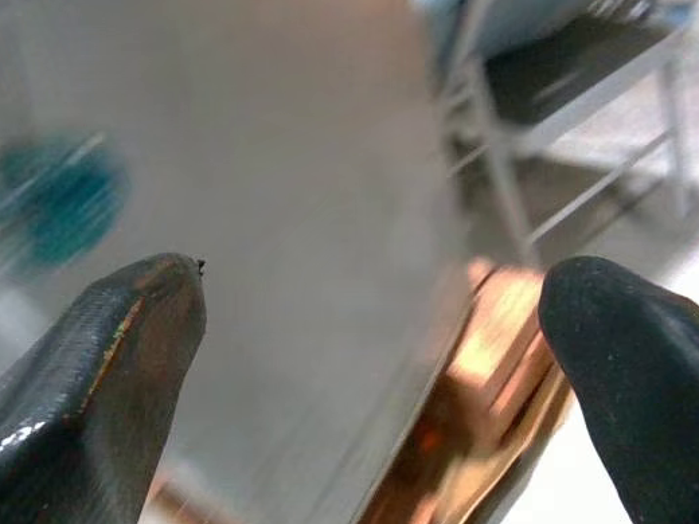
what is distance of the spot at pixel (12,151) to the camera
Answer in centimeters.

~27.1 centimeters

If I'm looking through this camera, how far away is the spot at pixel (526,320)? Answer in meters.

~0.787 meters

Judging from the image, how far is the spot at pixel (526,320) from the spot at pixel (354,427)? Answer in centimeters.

~33.3 centimeters

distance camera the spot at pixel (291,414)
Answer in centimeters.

~49.3 centimeters

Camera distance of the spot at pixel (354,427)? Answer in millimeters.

~583 millimeters

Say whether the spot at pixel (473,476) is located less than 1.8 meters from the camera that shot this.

yes

